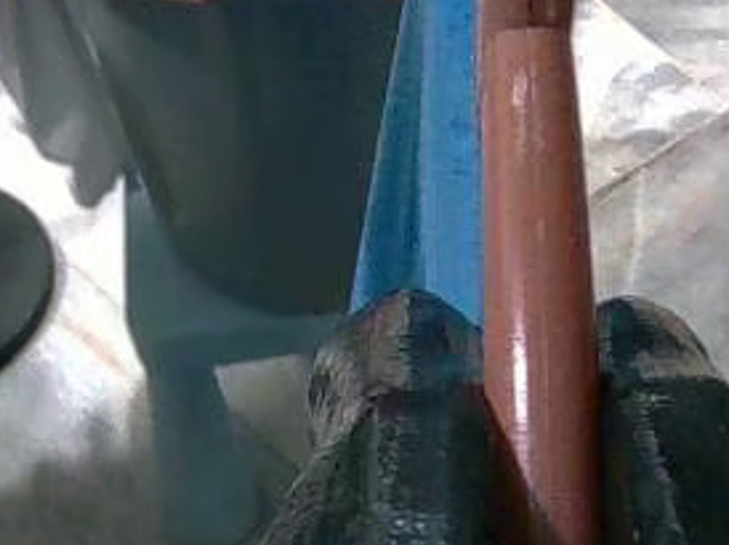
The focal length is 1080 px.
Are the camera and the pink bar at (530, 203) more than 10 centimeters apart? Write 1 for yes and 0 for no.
0
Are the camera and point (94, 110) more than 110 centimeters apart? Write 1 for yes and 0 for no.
0
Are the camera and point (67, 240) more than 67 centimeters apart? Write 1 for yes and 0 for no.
1
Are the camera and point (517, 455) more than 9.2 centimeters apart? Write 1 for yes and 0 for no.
0
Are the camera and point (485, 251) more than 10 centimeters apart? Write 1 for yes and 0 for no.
0
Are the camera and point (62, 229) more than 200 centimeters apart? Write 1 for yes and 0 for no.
0
